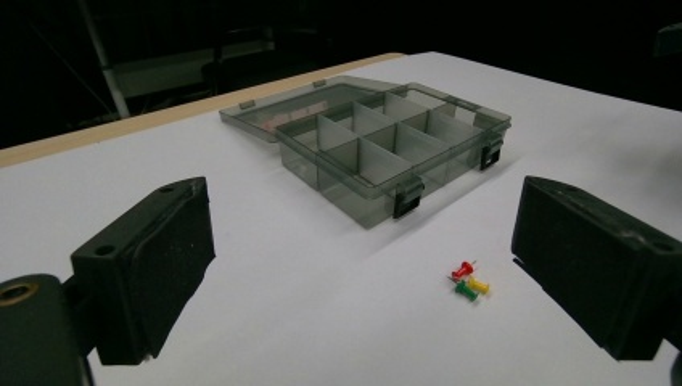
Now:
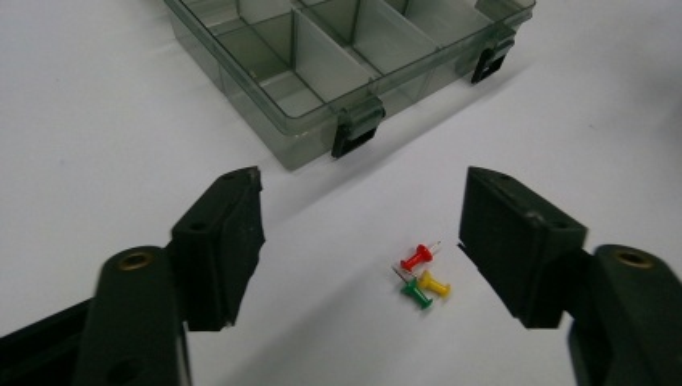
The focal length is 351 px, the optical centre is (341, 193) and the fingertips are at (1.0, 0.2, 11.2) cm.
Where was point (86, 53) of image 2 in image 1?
[229, 177]
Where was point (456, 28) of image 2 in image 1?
[460, 137]
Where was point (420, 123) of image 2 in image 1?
[450, 196]
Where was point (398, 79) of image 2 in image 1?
[429, 166]
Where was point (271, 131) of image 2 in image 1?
[354, 204]
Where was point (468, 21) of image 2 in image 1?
[468, 132]
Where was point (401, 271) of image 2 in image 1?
[453, 278]
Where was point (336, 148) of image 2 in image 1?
[396, 212]
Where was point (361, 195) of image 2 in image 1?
[417, 239]
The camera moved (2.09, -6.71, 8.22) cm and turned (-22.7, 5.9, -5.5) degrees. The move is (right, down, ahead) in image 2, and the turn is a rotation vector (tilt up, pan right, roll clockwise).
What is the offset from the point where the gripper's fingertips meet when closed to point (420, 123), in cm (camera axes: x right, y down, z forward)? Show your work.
In image 1: (450, 196)
Lens distortion: small
Corrected for the turn = (450, 196) rotated by (22.7, -5.9, 5.5) degrees = (424, 61)
Parallax in y = 61 - 123 = -62 px
Pixels from centre = 61 - 193 = -132 px
Depth = (focal length * move down - pixels from centre * move ahead) / parallax = (351 * (-6.71) - (-132) * 8.22) / (-62) = (-2355.21 - (-1085.04)) / (-62) = -1270.17 / (-62) = 20.5 cm
Right of the camera = (x - centre x) * depth / focal length = (420 - 341) * 20.5 / 351 = 4.6 cm
Down from the camera = (y - centre y) * depth / focal length = (123 - 193) * 20.5 / 351 = -4.1 cm
Offset = (right, down, depth) - fingertips = (4.6, -4.1, 20.5) - (1.0, 0.2, 11.2) = (3.6, -4.3, 9.3) cm
Would the fingertips close on that exact spot? no
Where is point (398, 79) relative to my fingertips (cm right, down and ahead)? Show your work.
In image 1: (429, 166)
Lens distortion: small
Corrected for the turn = (429, 166) rotated by (22.7, -5.9, 5.5) degrees = (408, 24)
Parallax in y = 24 - 79 = -55 px
Pixels from centre = 24 - 193 = -169 px
Depth = (focal length * move down - pixels from centre * move ahead) / parallax = (351 * (-6.71) - (-169) * 8.22) / (-55) = (-2355.21 - (-1389.18)) / (-55) = -966.03 / (-55) = 17.6 cm
Right of the camera = (x - centre x) * depth / focal length = (398 - 341) * 17.6 / 351 = 2.9 cm
Down from the camera = (y - centre y) * depth / focal length = (79 - 193) * 17.6 / 351 = -5.7 cm
Offset = (right, down, depth) - fingertips = (2.9, -5.7, 17.6) - (1.0, 0.2, 11.2) = (1.9, -5.9, 6.4) cm
Would the fingertips close on that exact spot? no
